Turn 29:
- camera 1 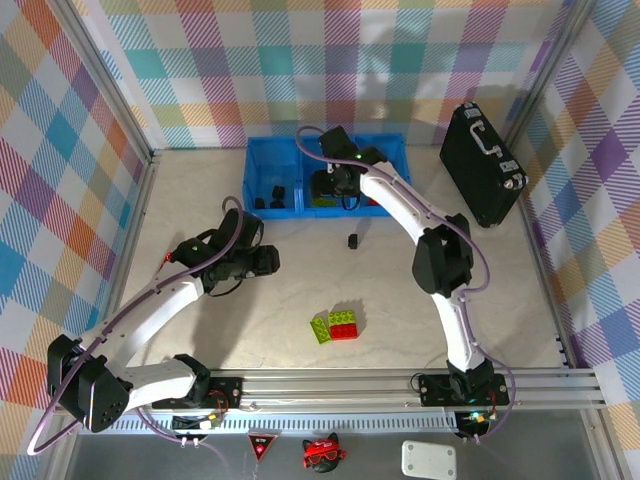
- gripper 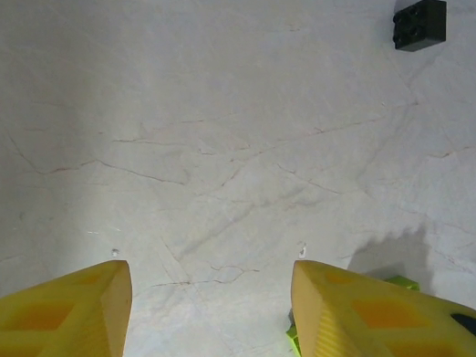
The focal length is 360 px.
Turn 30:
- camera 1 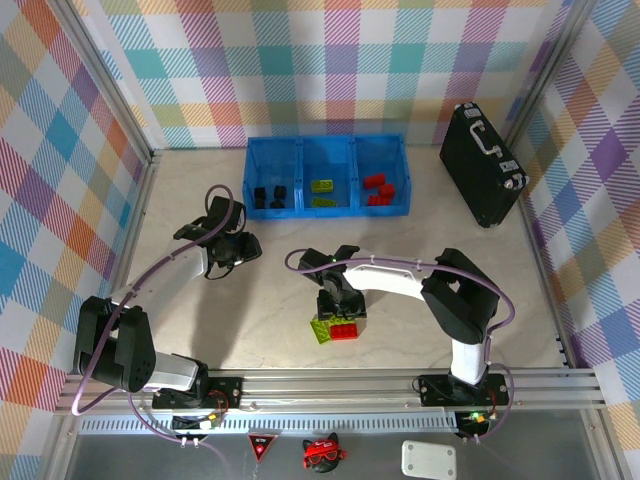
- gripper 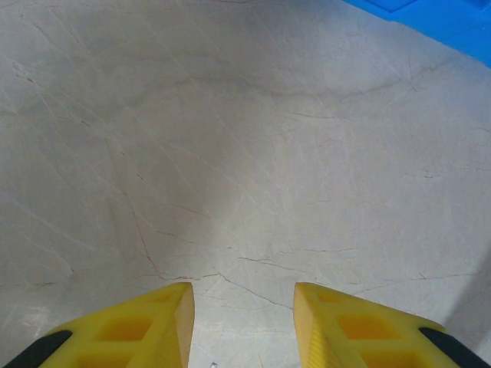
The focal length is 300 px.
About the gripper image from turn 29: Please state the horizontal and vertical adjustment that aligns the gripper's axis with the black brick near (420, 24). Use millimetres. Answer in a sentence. To center the black brick near (420, 24) on the tool axis, the gripper moves 163 mm to the right and 36 mm up.
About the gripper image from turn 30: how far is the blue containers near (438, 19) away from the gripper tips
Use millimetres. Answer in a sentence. The distance from the fingertips to the blue containers near (438, 19) is 187 mm.
